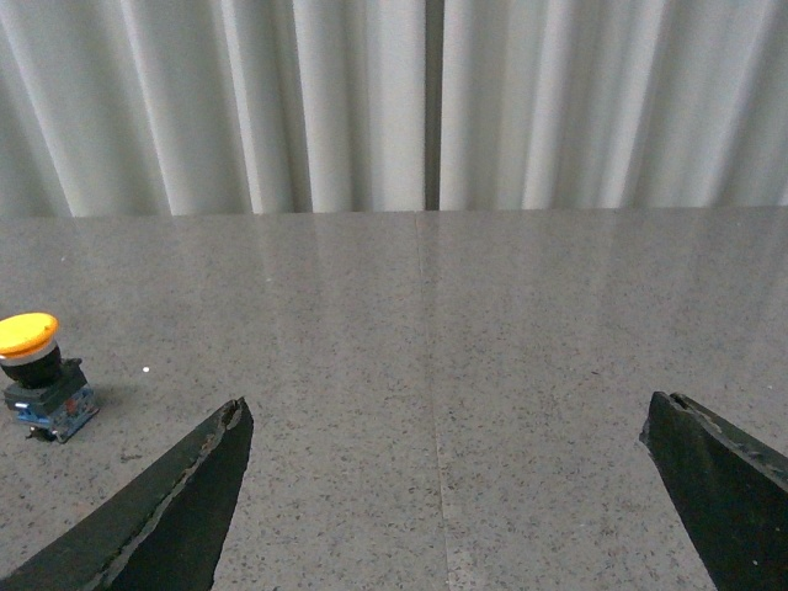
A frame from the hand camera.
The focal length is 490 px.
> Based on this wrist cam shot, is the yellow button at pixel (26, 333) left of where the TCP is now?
Yes
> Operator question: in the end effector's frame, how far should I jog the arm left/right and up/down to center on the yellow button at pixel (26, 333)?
227 mm left, 91 mm down.
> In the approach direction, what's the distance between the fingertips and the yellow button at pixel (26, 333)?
Roughly 163 mm.
